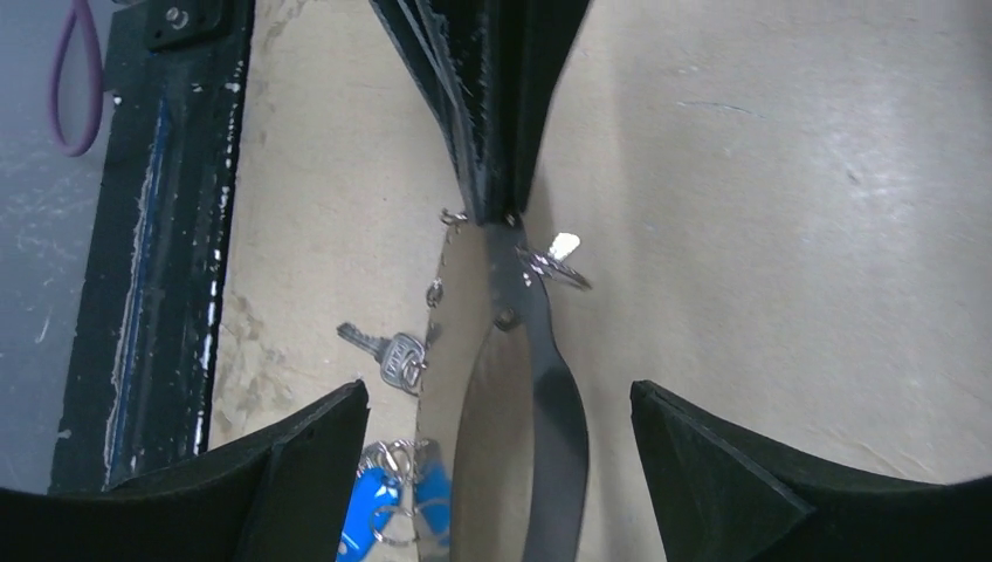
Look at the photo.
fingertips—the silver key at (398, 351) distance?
~4.3 inches
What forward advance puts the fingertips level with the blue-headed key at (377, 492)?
~0.4 inches
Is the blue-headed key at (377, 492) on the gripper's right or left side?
left
